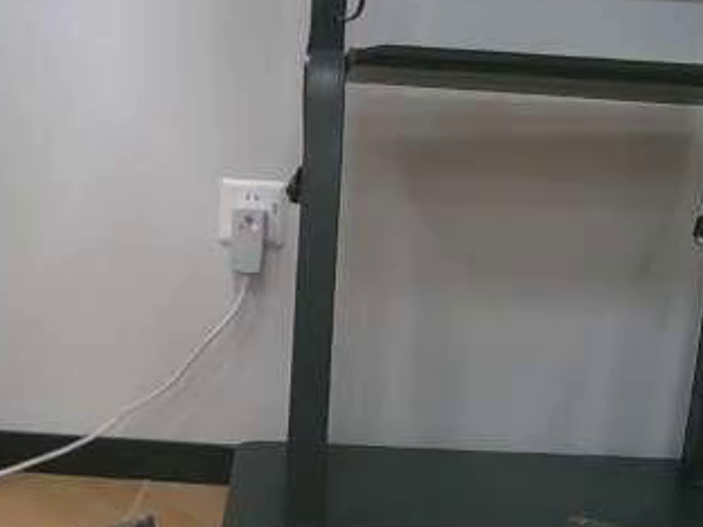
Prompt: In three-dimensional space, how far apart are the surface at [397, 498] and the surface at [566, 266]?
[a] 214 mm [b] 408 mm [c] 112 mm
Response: [b]

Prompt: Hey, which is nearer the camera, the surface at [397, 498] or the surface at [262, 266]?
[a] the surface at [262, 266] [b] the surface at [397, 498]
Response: [b]

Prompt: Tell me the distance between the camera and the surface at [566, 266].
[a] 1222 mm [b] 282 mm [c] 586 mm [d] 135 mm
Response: [a]

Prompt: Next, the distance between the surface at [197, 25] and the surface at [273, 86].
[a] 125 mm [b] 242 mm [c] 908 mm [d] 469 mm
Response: [a]

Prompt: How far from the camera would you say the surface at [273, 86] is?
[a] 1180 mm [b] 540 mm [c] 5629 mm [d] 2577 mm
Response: [a]

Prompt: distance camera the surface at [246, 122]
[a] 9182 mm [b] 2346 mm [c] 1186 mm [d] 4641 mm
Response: [c]

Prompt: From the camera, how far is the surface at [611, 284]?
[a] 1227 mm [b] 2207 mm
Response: [a]

